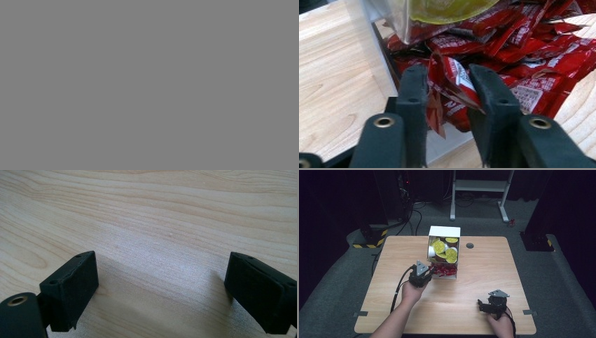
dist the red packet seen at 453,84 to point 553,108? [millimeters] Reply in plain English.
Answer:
Straight-line distance, the red packet seen at 453,84 to point 553,108: 57 millimetres.
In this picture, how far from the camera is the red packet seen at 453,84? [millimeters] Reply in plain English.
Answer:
Judging by eye, the red packet seen at 453,84 is 90 millimetres from the camera.
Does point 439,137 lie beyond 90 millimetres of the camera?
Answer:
yes
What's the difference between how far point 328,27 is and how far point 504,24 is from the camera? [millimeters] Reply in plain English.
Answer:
Along the optical axis, point 328,27 is offset behind point 504,24 by 210 millimetres.
